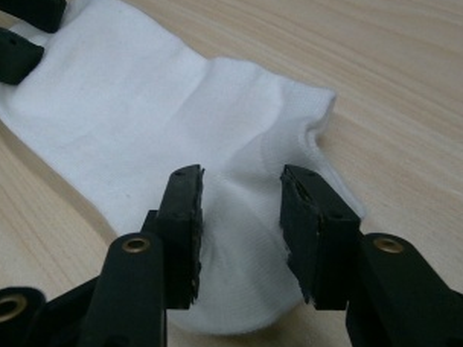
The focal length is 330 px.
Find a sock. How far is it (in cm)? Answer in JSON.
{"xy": [128, 108], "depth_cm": 13.3}
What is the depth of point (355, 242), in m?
0.069
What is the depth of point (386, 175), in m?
0.119
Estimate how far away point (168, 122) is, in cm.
12.5
